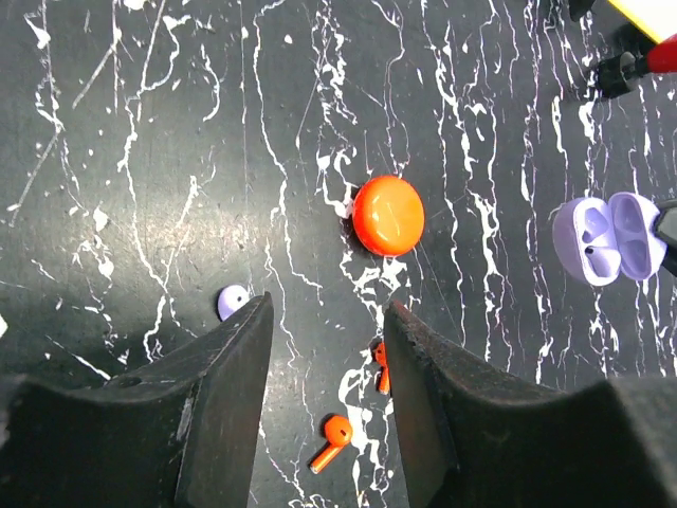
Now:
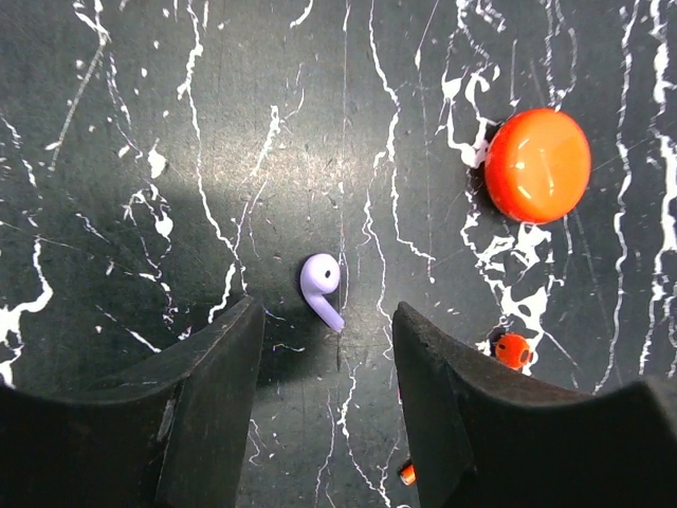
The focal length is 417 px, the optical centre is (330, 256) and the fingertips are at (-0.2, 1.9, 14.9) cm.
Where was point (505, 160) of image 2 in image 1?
[365, 211]
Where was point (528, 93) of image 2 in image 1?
[378, 165]
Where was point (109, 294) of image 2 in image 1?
[58, 325]
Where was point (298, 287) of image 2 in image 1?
[217, 312]
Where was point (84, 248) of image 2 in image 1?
[37, 288]
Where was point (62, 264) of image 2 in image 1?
[18, 301]
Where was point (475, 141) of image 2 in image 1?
[344, 199]
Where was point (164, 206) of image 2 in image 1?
[106, 253]
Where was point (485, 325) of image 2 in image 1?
[365, 336]
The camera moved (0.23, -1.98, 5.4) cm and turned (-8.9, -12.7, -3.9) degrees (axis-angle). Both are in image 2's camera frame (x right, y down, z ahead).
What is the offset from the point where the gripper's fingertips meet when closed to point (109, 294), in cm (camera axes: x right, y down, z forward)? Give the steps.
Same point in image 1: (58, 325)
Lens distortion: small
With the camera's turn undone = (58, 325) rotated by (8.9, 12.7, 3.9) degrees = (175, 242)
Parallax in x = 175 - 109 = 66 px
Pixels from centre = 175 - 330 = -155 px
Depth = (focal length · move right - pixels from centre · move ahead) / parallax = (417 · 0.23 - (-155) · 5.4) / 66 = (95.91 - (-837)) / 66 = 932.91 / 66 = 14.1 cm
Right of the camera = (x - centre x) · depth / focal length = (109 - 330) · 14.1 / 417 = -7.5 cm
Down from the camera = (y - centre y) · depth / focal length = (294 - 256) · 14.1 / 417 = 1.3 cm
From the fingertips = (right, down, depth) - fingertips = (-7.5, 1.3, 14.1) - (-0.2, 1.9, 14.9) = (-7.3, -0.6, -0.8) cm
Is that point where the fingertips would close? no
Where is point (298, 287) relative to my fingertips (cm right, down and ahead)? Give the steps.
Same point in image 1: (217, 312)
Lens distortion: small
With the camera's turn undone = (217, 312) rotated by (8.9, 12.7, 3.9) degrees = (311, 241)
Parallax in y = 241 - 287 = -46 px
Pixels from centre = 241 - 256 = -15 px
Depth = (focal length · move down - pixels from centre · move ahead) / parallax = (417 · (-1.98) - (-15) · 5.4) / (-46) = (-825.66 - (-81)) / (-46) = -744.66 / (-46) = 16.2 cm
Right of the camera = (x - centre x) · depth / focal length = (298 - 330) · 16.2 / 417 = -1.2 cm
Down from the camera = (y - centre y) · depth / focal length = (287 - 256) · 16.2 / 417 = 1.2 cm
From the fingertips = (right, down, depth) - fingertips = (-1.2, 1.2, 16.2) - (-0.2, 1.9, 14.9) = (-1.0, -0.7, 1.3) cm
Is that point where the fingertips would close? maybe
